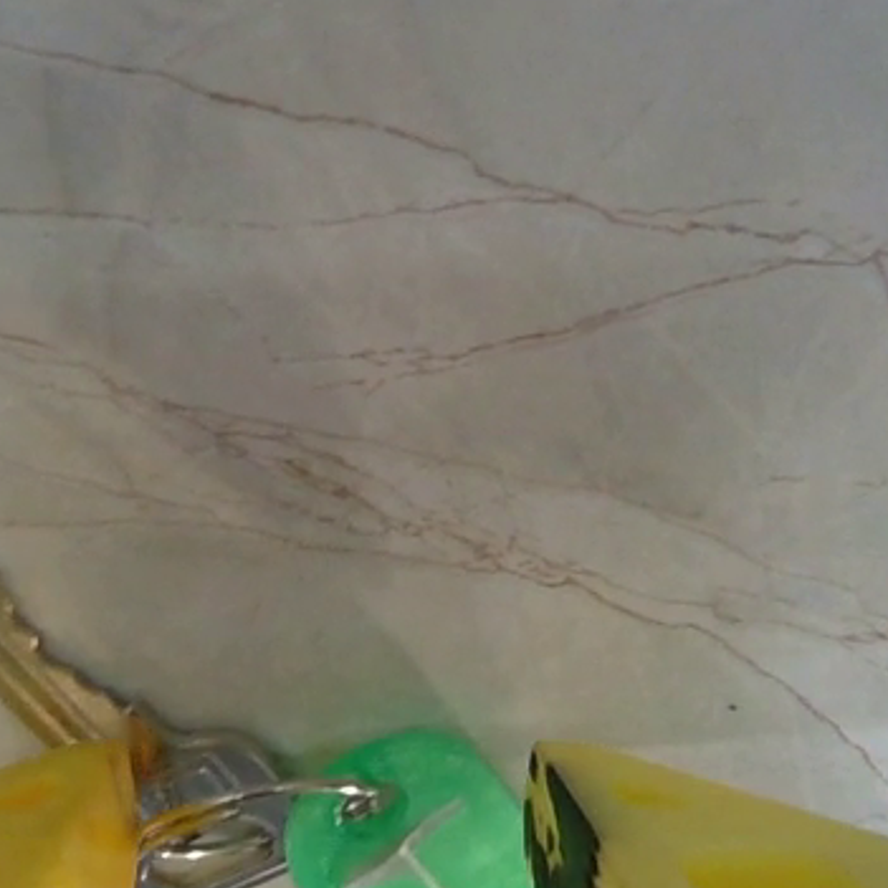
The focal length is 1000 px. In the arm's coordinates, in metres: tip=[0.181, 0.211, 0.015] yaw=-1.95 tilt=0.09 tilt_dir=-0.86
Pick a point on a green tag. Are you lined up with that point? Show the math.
Green tag: pixel (421, 881)
Where the gripper would land: (325, 749)
Gap right in the picture ≈ 0.009 m
Gap up in the picture ≈ -0.016 m
Picture right, in the arm's axes = (cos(yaw), sin(yaw)) = (cos(-1.95), sin(-1.95)) = (-0.370, -0.929)
Picture up, in the arm's axes = (-sin(yaw), cos(yaw)) = (0.929, -0.370)
Move = gap right * picture right + gap up * picture up = 0.009 * (-0.370, -0.929) + (-0.016) * (0.929, -0.370) = (-0.018, -0.002) m
New position = tip + move = (0.181, 0.211) + (-0.018, -0.002) = (0.163, 0.209) m
Distance to move = sqrt((-0.018)^2 + (-0.002)^2) = 0.018 m
Lined up (within 0.02 m)? 0.018 < 0.02, so yes
